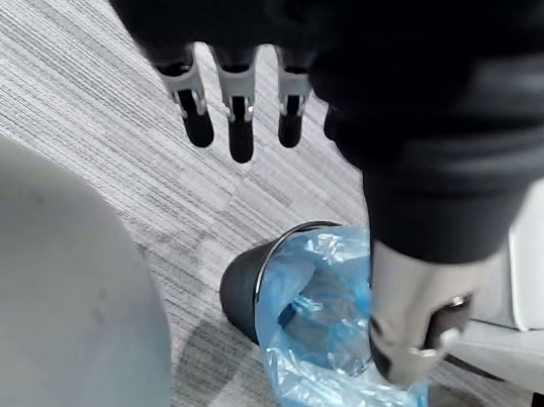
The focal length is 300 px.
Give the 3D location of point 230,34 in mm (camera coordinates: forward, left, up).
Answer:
(64, 9, 35)

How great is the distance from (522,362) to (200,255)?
56.1cm

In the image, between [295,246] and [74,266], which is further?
[295,246]

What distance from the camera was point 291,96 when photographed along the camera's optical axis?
14.9 cm

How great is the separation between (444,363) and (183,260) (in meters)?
0.706

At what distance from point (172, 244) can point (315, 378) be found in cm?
35.8

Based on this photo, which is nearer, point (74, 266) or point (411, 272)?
point (411, 272)

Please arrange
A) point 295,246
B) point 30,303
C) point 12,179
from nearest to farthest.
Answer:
point 30,303 < point 12,179 < point 295,246

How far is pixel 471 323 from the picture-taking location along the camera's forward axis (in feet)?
1.821

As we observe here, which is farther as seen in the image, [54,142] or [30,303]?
[54,142]

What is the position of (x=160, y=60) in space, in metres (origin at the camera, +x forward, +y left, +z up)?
(0.100, 0.036, 0.046)

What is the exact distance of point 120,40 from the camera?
594mm

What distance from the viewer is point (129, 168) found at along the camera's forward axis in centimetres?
55.5

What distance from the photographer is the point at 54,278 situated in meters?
0.148

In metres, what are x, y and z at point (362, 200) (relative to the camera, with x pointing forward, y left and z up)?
(0.777, -0.231, 0.008)

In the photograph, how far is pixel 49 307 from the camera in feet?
0.446

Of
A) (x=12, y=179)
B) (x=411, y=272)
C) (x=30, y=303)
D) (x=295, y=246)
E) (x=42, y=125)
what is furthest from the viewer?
(x=42, y=125)

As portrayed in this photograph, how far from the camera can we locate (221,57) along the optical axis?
11.2cm

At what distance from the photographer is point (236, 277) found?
54.2 cm

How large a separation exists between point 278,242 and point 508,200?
0.381m

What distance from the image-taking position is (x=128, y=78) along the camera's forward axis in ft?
1.923

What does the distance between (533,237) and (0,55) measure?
912 millimetres

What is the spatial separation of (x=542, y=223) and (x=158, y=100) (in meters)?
0.699
